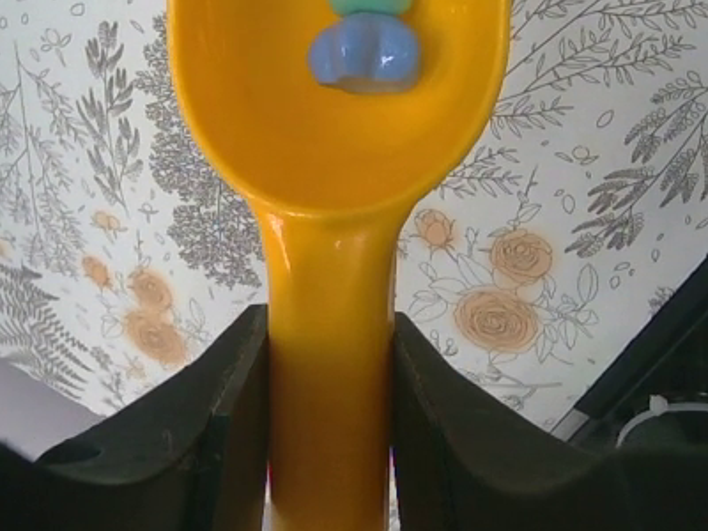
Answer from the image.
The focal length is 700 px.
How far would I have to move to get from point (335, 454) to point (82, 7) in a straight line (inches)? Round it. about 10 inches
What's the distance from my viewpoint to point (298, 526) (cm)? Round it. about 13 centimetres
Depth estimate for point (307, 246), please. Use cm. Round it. about 12 centimetres
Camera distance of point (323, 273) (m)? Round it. about 0.12 metres
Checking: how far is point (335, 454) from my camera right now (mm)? about 126 millimetres
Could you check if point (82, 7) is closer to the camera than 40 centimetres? yes
